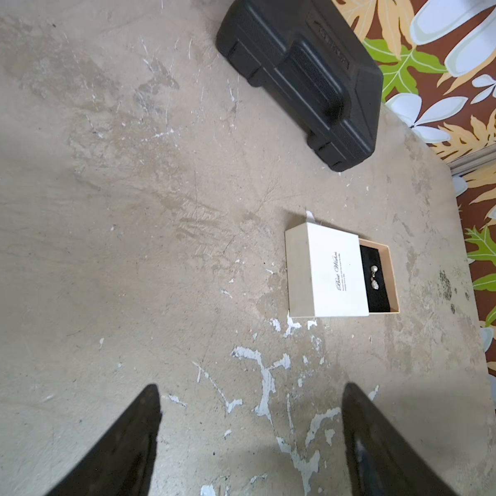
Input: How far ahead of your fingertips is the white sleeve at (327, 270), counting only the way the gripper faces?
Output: I'd say 18.9 centimetres.
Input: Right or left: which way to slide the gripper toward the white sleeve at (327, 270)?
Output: From what I can see, right.
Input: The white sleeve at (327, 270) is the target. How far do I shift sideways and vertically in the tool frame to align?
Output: The gripper should go 7.7 centimetres right and 6.8 centimetres down.
